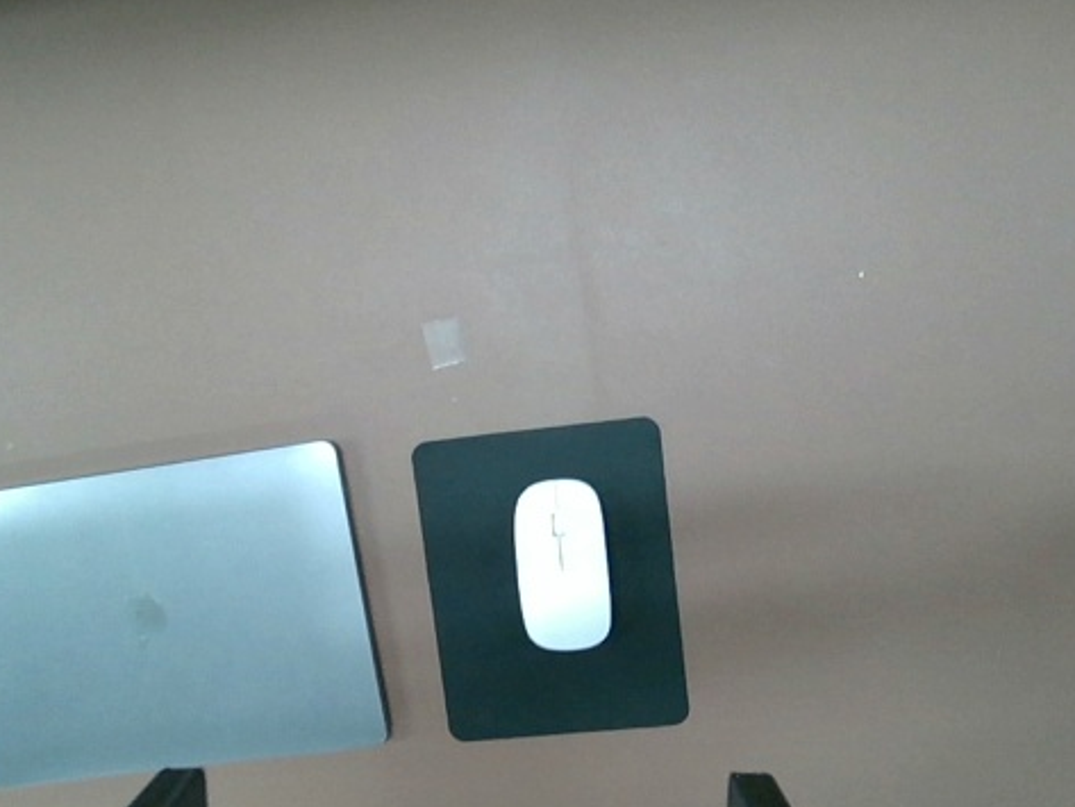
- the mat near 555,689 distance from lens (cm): 59.5
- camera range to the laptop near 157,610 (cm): 60.4
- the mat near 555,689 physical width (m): 0.162
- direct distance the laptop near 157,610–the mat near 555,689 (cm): 27.8
